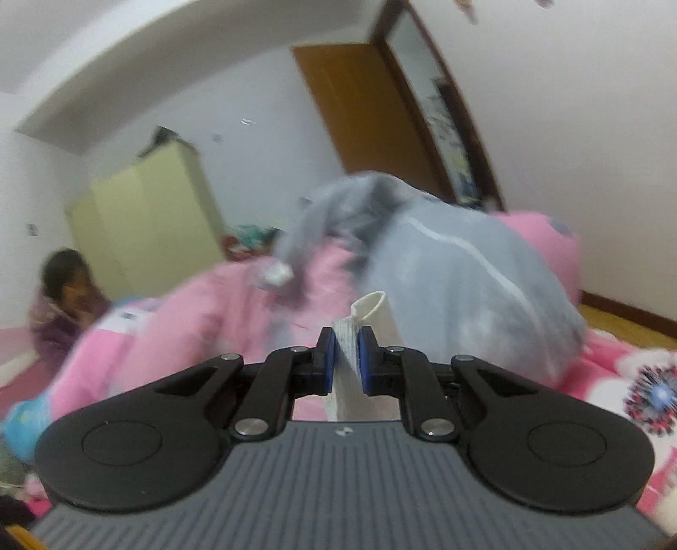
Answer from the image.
### Depth reading at the yellow wardrobe at x=148, y=220?
(A) 1.73m (B) 0.89m
A

### Depth reading at point x=613, y=237?
(A) 0.84m (B) 1.76m
A

### Depth reading at point x=213, y=86?
(A) 1.99m (B) 3.64m
A

### Depth reading at point x=485, y=132?
(A) 7.70m (B) 4.34m (C) 1.38m (D) 2.44m
C

### Depth reading at point x=180, y=317?
(A) 0.50m (B) 0.28m (C) 0.16m (D) 0.90m
A

